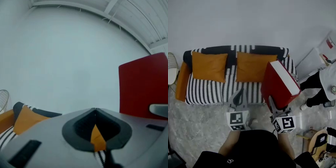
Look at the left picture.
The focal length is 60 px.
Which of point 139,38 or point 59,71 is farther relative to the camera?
point 139,38

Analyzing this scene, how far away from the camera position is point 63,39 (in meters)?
0.750

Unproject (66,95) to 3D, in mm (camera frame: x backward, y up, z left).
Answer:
(-773, -150, 238)

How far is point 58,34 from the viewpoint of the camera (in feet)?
2.393

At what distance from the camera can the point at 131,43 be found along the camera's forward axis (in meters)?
0.994

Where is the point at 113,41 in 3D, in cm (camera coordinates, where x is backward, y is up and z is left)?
(-89.5, 87.5, -56.0)

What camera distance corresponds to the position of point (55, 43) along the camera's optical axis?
0.733 m

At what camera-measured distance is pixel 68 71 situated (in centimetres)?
77.9

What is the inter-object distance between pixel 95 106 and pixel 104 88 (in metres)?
0.307

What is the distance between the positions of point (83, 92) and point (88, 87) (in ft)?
0.324

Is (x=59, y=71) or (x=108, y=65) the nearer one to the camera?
(x=59, y=71)

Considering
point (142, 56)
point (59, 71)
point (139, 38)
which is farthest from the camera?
point (142, 56)

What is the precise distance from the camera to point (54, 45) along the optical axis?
2.398 ft

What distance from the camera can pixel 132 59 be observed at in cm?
98.6

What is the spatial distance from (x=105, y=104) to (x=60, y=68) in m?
0.857

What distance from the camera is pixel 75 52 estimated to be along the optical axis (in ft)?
2.584

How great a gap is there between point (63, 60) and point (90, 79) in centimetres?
45.8

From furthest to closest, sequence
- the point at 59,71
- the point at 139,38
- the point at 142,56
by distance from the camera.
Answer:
the point at 142,56, the point at 139,38, the point at 59,71

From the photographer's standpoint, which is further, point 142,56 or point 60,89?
point 142,56

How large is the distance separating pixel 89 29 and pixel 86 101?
125.5cm

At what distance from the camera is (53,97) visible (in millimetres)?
745

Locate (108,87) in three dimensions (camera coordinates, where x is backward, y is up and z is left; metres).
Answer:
(-0.873, -0.063, -0.401)

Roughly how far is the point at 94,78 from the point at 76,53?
46.2cm
